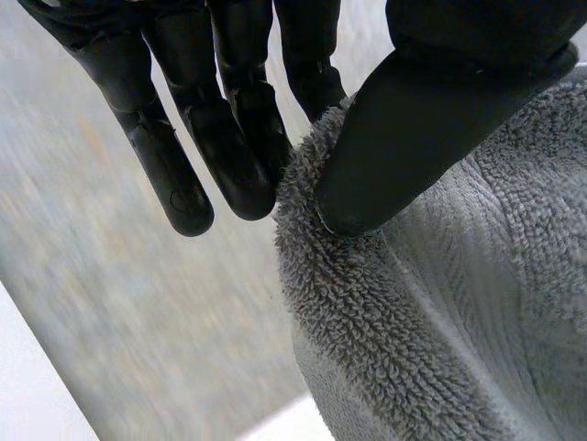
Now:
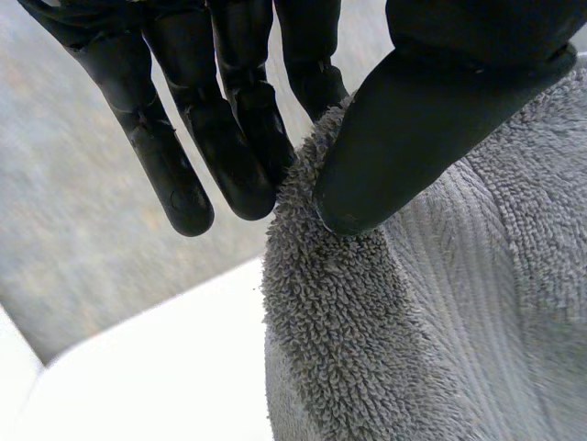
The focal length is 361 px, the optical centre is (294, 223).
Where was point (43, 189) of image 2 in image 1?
[141, 336]
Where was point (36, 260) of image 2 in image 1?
[136, 403]
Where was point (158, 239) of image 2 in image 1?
[242, 369]
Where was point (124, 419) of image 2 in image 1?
out of view
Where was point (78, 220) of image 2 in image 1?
[171, 360]
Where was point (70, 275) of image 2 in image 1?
[165, 413]
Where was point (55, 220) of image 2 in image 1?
[152, 364]
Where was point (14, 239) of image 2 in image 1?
[118, 385]
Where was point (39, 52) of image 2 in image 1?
[138, 220]
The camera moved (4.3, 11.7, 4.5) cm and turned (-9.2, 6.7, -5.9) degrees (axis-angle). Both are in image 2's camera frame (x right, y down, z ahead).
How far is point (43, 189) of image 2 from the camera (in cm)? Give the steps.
In image 1: (141, 336)
Lens distortion: small
Corrected for the turn = (141, 336) rotated by (9.2, -6.7, 5.9) degrees = (86, 261)
Disparity in y = 261 - 189 = 72 px
Pixels from centre = 261 - 223 = 38 px
Depth = (focal length · move down - pixels from centre · move ahead) / disparity = (361 · 11.7 - 38 · 4.5) / 72 = (4223.7 - 171) / 72 = 4052.7 / 72 = 56.3 cm
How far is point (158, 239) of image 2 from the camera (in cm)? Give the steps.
In image 1: (242, 369)
Lens distortion: small
Corrected for the turn = (242, 369) rotated by (9.2, -6.7, 5.9) degrees = (190, 300)
Disparity in y = 300 - 239 = 61 px
Pixels from centre = 300 - 223 = 77 px
Depth = (focal length · move down - pixels from centre · move ahead) / disparity = (361 · 11.7 - 77 · 4.5) / 61 = (4223.7 - 346.5) / 61 = 3877.2 / 61 = 63.6 cm
